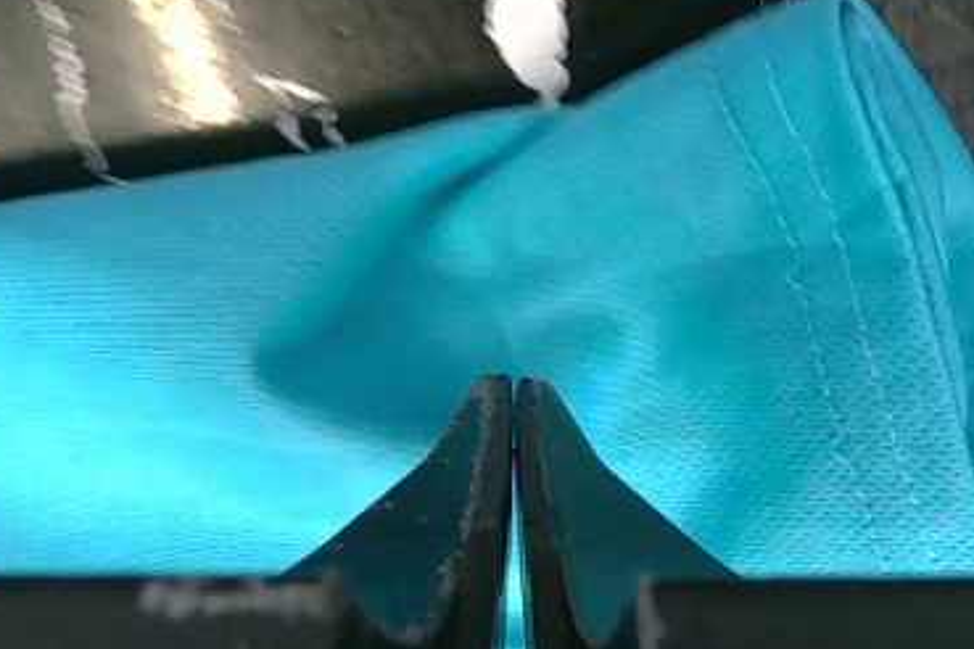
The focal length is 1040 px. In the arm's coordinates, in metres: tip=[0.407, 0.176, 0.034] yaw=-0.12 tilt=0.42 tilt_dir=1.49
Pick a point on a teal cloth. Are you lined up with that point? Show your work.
Teal cloth: pixel (180, 370)
Where the gripper would land: (514, 322)
Gap right in the image ≈ -0.049 m
Gap up in the image ≈ 0.001 m
Image right, in the arm's axes = (cos(yaw), sin(yaw)) = (cos(-0.12), sin(-0.12)) = (0.993, -0.120)
Image up, in the arm's axes = (-sin(yaw), cos(yaw)) = (0.120, 0.993)
Move = gap right × image right + gap up × image up = -0.049 × (0.993, -0.120) + 0.001 × (0.120, 0.993) = (-0.049, 0.007) m
Goal = tip + move = (0.407, 0.176) + (-0.049, 0.007) = (0.358, 0.183) m
Distance to move = √((-0.049)² + 0.007²) = 0.049 m
Lined up (within 0.02 m)? 0.049 ≥ 0.02, so no
